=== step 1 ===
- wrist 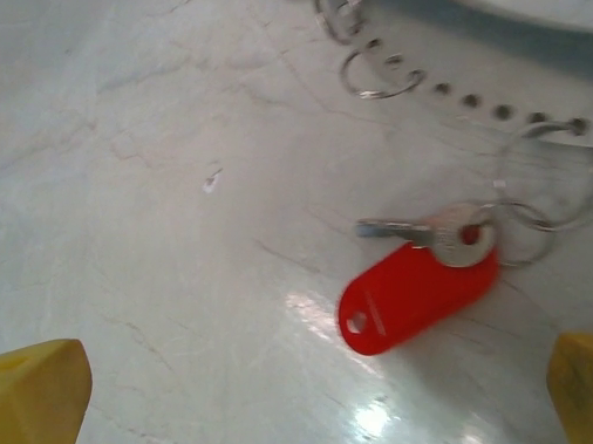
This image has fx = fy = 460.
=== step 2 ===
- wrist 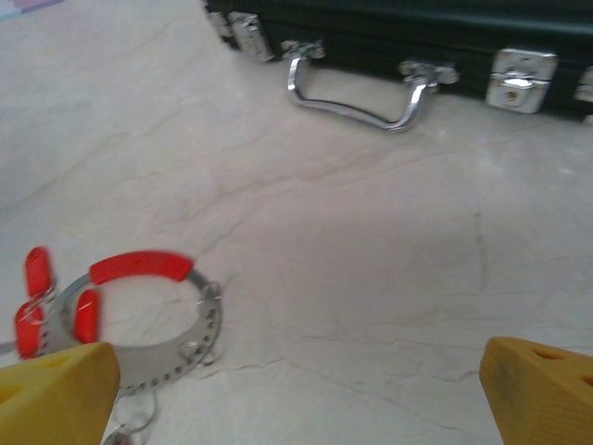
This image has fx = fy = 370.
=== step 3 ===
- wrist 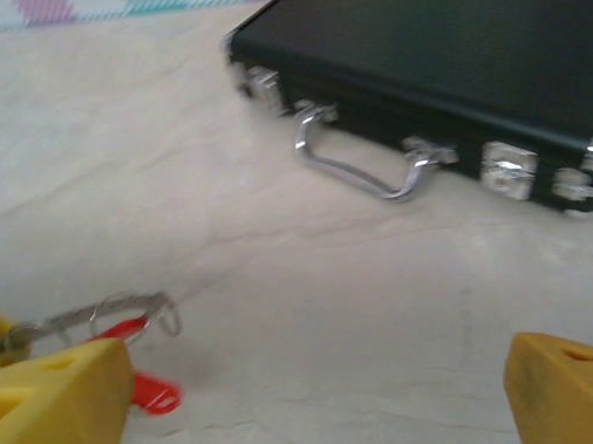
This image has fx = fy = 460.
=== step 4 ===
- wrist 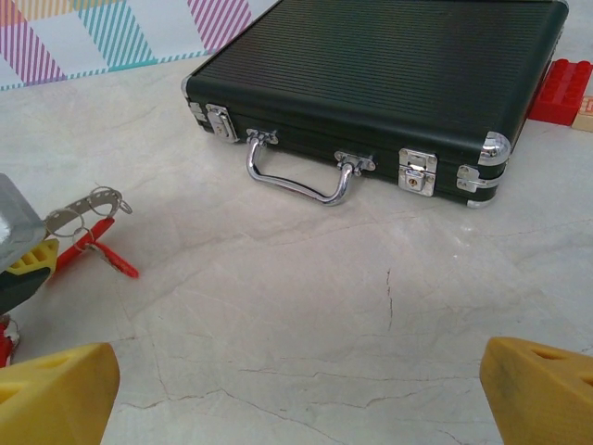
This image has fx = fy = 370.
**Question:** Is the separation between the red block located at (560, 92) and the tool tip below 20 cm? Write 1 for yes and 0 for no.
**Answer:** 0

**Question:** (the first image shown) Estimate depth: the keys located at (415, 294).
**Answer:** The keys located at (415, 294) sit 11.8 cm from the camera.

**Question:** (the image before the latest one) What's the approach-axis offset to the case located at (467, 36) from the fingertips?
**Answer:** Counting only the direction the gripper points, the case located at (467, 36) is ahead of the jaw tips by 26.0 cm.

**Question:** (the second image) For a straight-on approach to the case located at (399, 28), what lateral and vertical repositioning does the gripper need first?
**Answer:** Aligning the claw with the case located at (399, 28) in the gripper frame takes 6.0 cm to the right and 8.2 cm up.

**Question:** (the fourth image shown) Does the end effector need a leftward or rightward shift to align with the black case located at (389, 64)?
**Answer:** The lateral correction needed for the black case located at (389, 64) is to the right.

